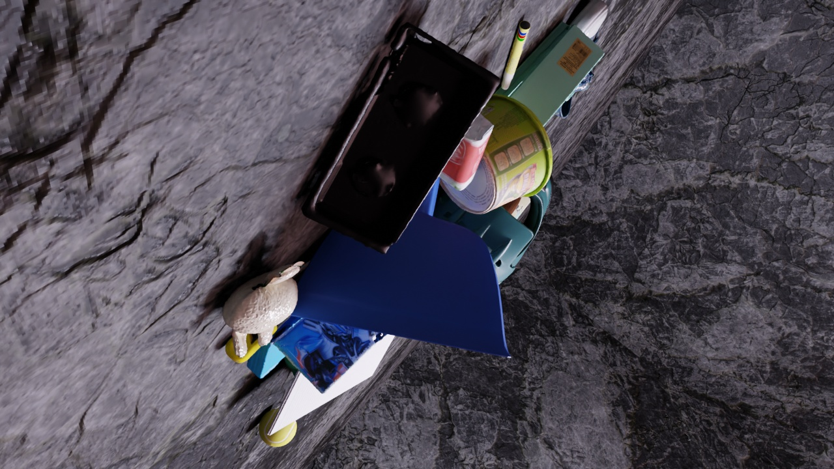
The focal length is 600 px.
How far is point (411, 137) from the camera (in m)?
0.498
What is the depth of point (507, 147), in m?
0.728
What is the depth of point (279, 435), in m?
1.022
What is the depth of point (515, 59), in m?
0.784
